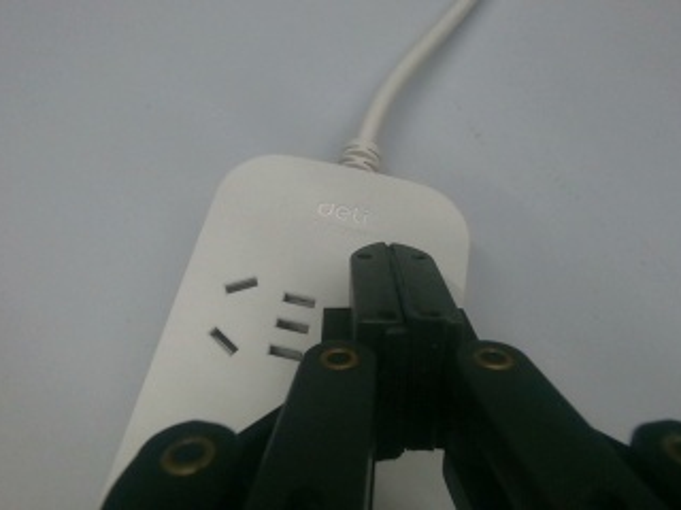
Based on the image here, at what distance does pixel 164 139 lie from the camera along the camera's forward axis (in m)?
0.166

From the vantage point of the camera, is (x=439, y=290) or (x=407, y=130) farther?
(x=407, y=130)

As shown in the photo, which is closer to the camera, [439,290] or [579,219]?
[439,290]

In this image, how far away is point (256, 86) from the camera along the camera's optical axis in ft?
0.589

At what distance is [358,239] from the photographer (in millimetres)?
122

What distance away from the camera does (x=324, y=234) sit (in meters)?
0.121

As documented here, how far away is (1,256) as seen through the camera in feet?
0.469

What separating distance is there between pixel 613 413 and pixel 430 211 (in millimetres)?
85

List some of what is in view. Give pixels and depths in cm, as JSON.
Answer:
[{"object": "strip", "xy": [290, 224], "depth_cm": 12.1}]

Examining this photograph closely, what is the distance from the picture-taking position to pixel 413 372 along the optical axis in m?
0.076

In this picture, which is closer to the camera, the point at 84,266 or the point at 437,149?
the point at 84,266

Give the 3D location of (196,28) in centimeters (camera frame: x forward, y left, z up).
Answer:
(19.0, 5.9, 9.4)

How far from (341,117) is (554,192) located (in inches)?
3.30

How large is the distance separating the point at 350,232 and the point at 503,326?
0.063m

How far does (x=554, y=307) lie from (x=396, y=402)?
0.098 meters

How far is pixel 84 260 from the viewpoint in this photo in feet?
0.475

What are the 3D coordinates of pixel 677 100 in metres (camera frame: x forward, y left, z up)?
(0.195, -0.142, 0.065)

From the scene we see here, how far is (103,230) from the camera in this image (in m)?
0.149
